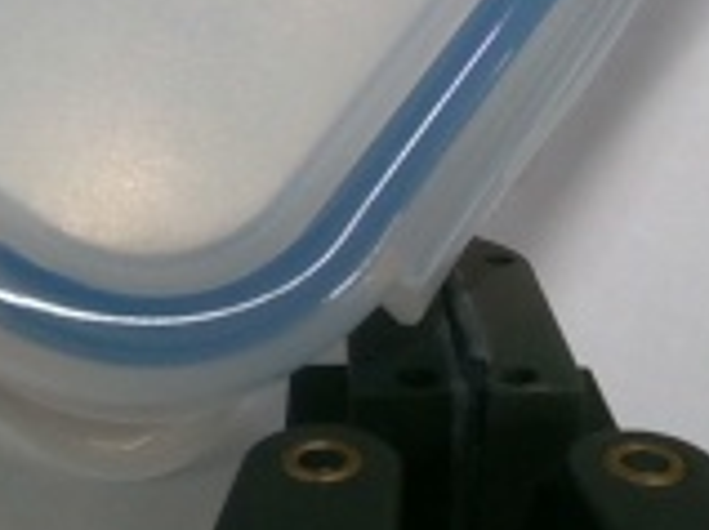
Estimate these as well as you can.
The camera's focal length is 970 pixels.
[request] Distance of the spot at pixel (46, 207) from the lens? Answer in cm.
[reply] The camera is 11.6 centimeters from the spot at pixel (46, 207).
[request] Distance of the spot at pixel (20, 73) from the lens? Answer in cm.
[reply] The camera is 13.5 centimeters from the spot at pixel (20, 73).
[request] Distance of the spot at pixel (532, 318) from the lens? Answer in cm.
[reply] The camera is 9.6 centimeters from the spot at pixel (532, 318).
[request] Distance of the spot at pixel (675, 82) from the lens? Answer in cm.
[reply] The camera is 16.8 centimeters from the spot at pixel (675, 82).
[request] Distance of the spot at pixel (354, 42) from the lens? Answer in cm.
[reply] The camera is 14.8 centimeters from the spot at pixel (354, 42).
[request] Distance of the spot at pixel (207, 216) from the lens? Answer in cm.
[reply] The camera is 12.2 centimeters from the spot at pixel (207, 216).
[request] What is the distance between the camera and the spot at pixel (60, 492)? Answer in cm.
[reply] The spot at pixel (60, 492) sits about 10.3 centimeters away.
